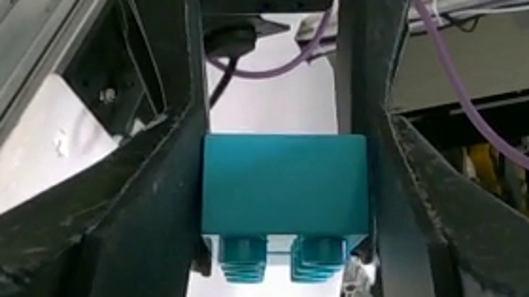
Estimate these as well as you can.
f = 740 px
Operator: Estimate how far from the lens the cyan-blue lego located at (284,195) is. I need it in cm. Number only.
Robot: 14.3
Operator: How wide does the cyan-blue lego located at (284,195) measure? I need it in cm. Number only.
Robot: 3.2
